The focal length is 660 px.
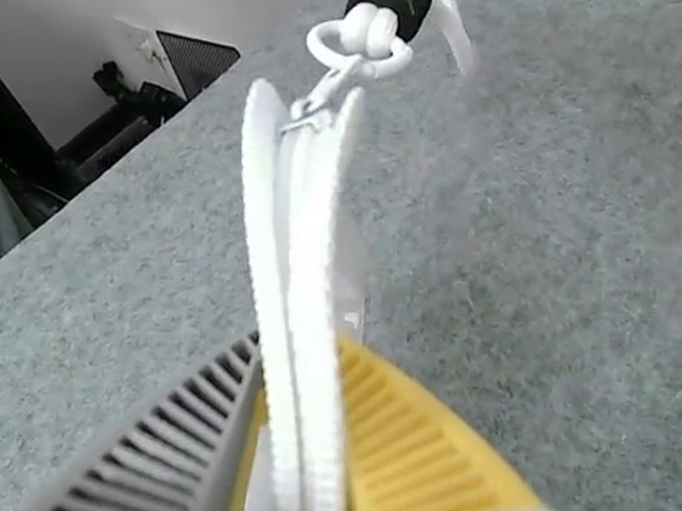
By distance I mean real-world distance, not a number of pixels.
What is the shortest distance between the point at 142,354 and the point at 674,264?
0.357 m

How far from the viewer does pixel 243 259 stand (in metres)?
0.516

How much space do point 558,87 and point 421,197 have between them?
0.527 feet

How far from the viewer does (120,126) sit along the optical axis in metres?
1.730

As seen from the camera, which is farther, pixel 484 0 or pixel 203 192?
pixel 484 0

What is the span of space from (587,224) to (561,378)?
0.398ft

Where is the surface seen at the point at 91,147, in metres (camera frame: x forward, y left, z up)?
(1.698, 0.655, 0.283)

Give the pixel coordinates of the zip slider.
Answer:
[325, 91]

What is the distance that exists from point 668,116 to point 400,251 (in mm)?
224

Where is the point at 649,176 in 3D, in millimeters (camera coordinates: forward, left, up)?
(459, -211, 54)

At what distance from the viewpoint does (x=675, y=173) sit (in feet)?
1.490

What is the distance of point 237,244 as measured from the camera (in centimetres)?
53.1

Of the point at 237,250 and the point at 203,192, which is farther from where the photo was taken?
the point at 203,192

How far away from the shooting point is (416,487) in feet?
0.303

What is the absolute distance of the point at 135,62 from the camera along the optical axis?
5.123 feet

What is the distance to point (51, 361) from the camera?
49.5 cm

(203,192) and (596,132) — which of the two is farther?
(203,192)

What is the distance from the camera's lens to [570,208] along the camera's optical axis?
1.502 feet
